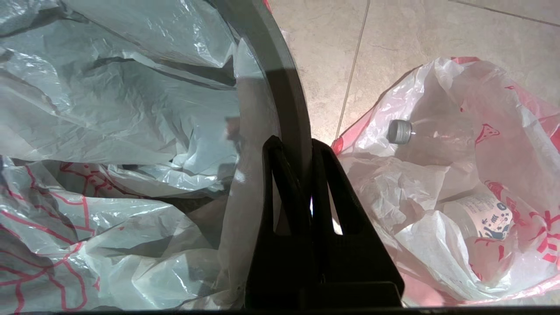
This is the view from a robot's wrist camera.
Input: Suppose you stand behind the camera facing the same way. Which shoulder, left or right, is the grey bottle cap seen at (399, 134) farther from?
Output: left
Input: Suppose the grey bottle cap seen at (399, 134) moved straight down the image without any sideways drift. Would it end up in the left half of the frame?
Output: no
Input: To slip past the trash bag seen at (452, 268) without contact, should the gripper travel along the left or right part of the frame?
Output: left
